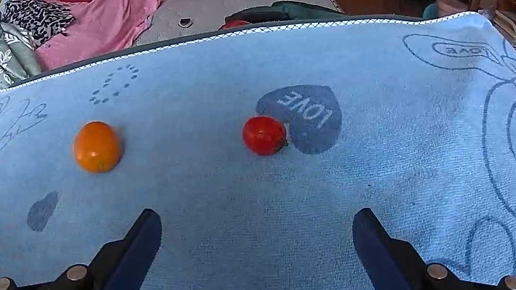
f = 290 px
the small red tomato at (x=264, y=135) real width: 3 cm.
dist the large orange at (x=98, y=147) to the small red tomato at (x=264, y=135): 12 cm.
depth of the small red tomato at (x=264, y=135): 18 cm.
